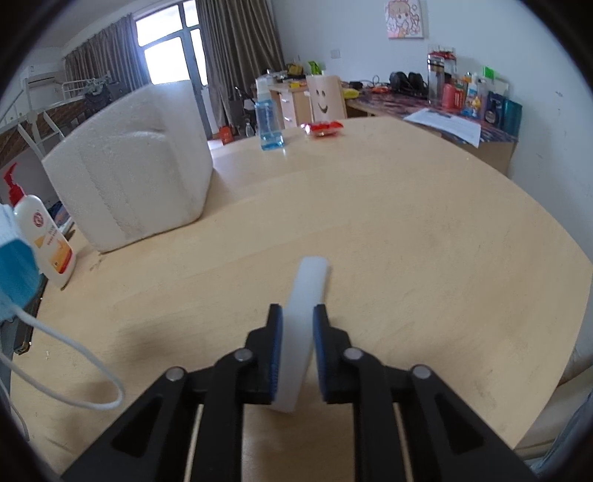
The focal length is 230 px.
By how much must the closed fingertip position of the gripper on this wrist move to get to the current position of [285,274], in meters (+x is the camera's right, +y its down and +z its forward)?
(-0.010, -0.020, 0.043)

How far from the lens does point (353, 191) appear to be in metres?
0.24

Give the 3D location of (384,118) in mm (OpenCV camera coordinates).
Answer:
(220, -336, 470)

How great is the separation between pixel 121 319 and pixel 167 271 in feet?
0.22

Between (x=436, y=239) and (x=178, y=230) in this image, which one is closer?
(x=436, y=239)

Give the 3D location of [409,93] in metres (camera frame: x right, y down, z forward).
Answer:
(0.537, -0.758, 0.791)

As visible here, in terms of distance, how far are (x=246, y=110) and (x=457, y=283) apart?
3.02 metres

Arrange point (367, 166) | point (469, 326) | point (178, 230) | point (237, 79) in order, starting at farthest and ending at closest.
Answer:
point (237, 79) → point (367, 166) → point (178, 230) → point (469, 326)

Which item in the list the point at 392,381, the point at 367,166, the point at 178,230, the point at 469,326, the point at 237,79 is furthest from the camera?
the point at 237,79

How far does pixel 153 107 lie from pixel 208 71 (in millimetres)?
3485

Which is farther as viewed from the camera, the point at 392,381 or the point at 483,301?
the point at 483,301

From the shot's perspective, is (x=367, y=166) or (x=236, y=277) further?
(x=367, y=166)

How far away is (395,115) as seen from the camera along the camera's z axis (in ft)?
1.66

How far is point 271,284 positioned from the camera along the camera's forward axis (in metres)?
0.17

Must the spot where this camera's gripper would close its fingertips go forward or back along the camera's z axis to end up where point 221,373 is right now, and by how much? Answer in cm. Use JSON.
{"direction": "back", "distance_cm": 6.2}

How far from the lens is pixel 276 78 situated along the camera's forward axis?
6.650 feet

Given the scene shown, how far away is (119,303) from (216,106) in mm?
3516

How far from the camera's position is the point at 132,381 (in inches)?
4.55

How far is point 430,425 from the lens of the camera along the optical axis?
41 mm

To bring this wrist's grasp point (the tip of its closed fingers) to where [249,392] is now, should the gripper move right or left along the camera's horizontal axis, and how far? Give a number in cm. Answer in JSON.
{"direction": "left", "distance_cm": 1.7}

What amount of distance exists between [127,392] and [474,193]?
0.41 metres

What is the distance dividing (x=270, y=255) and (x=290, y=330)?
73mm

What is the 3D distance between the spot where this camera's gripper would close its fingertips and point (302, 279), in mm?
34

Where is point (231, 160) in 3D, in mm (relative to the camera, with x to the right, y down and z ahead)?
(-110, -155, 352)

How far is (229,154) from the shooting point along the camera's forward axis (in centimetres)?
37.9

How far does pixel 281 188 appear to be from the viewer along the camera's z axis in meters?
0.26

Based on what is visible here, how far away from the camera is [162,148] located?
168mm
